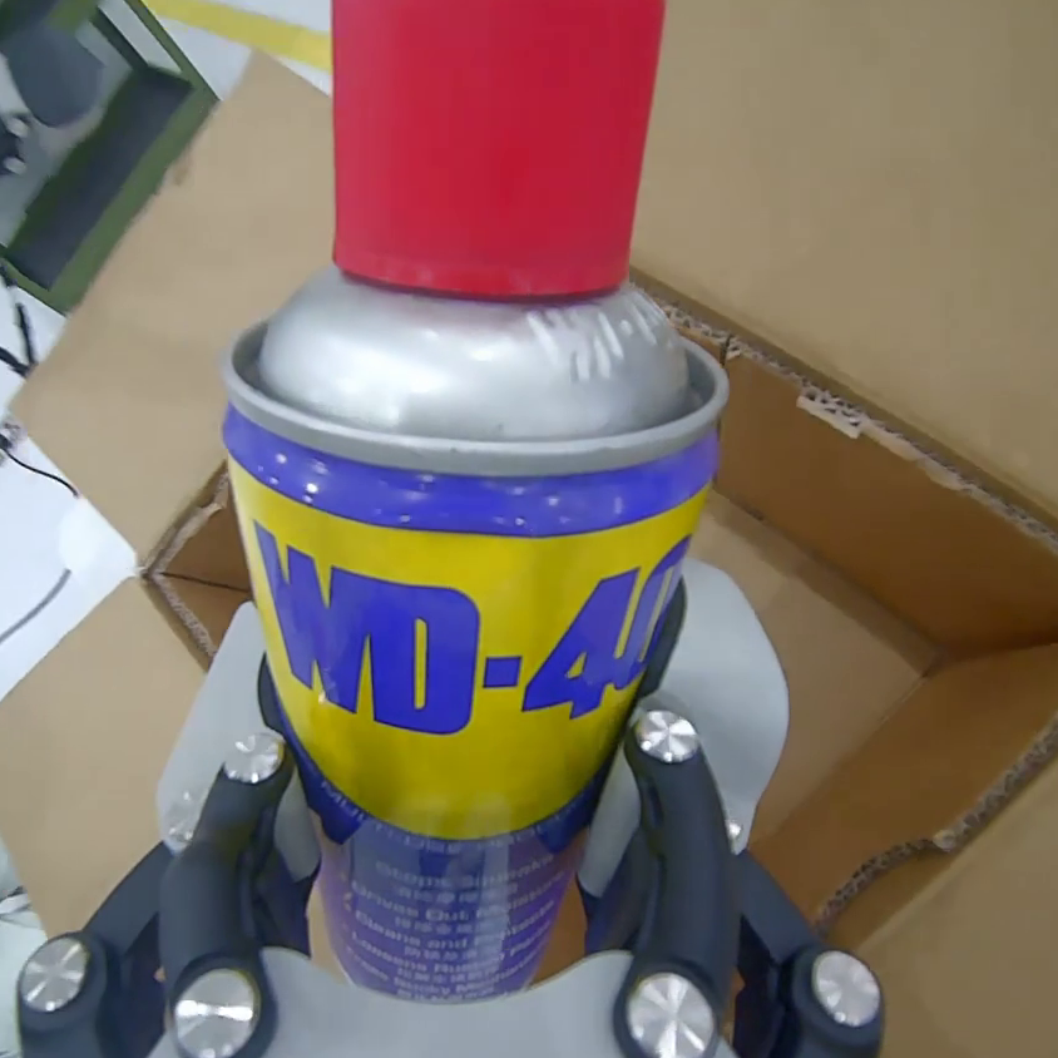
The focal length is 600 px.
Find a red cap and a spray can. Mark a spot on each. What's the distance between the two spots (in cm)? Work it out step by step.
Red cap: pixel (492, 98), depth ≈ 5.1 cm
Spray can: pixel (474, 465), depth ≈ 5.8 cm
Offset in the image plane ≈ 3.2 cm
Depth offset = 5.8 - 5.1 = 0.7 cm
Total distance = √(offset in the image plane² + depth offset²) = √(3.2² + 0.7²) = 3.3 cm
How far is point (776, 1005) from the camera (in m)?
0.071
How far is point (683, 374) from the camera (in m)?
0.072
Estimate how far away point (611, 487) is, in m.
0.062
